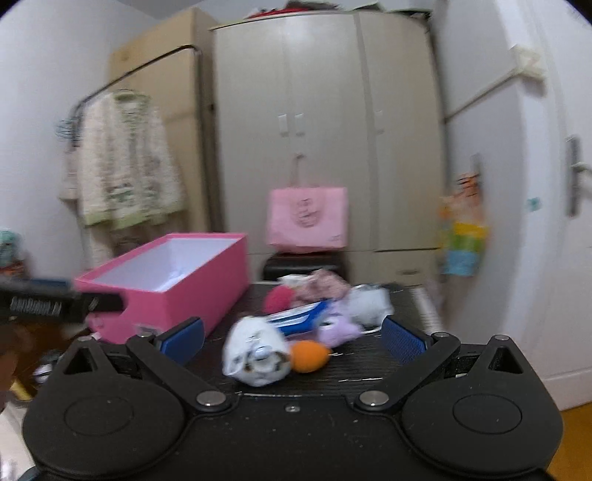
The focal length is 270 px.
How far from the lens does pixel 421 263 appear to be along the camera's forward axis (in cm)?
125.8

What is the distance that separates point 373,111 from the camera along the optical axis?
1.071 m

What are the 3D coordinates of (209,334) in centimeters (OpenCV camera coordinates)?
(-13.1, 12.3, 41.7)

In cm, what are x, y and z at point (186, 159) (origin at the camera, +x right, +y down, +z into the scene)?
(-56.5, -52.6, 134.3)

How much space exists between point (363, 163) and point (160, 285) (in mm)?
968

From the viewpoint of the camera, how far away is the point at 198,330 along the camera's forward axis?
0.115 m

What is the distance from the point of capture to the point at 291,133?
1148mm

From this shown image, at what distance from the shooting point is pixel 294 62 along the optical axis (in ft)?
3.407

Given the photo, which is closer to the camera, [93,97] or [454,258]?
[454,258]

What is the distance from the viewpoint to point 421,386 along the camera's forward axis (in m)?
0.060

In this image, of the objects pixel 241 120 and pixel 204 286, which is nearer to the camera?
pixel 204 286

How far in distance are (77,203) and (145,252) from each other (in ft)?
4.380

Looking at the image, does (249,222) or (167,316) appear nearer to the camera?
(167,316)

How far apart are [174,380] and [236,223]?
128.2 centimetres

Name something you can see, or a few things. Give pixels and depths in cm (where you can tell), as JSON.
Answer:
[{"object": "white plush toy", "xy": [255, 355], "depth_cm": 27.2}, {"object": "pink box", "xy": [167, 285]}, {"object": "orange plush", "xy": [309, 355], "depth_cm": 31.3}]

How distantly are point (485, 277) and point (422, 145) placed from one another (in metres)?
0.666

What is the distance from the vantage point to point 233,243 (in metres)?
0.510

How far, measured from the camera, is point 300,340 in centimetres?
35.0
